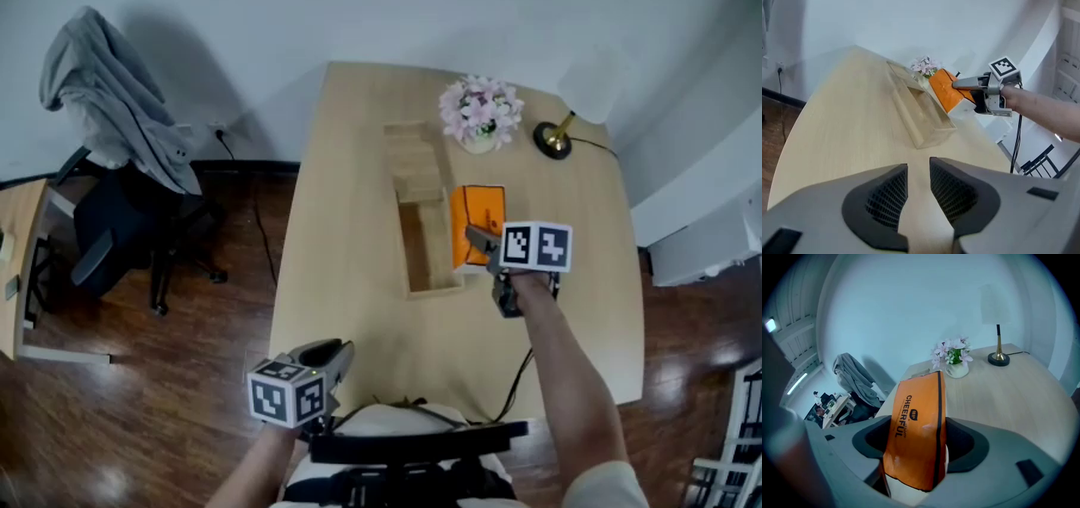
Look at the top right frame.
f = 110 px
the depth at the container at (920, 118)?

~28.8 centimeters

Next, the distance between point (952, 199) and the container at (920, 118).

~21.8 centimeters

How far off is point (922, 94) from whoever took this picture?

~43.0 centimeters

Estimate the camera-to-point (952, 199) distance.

~8.7 centimeters

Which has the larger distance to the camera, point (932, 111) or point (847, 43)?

point (847, 43)

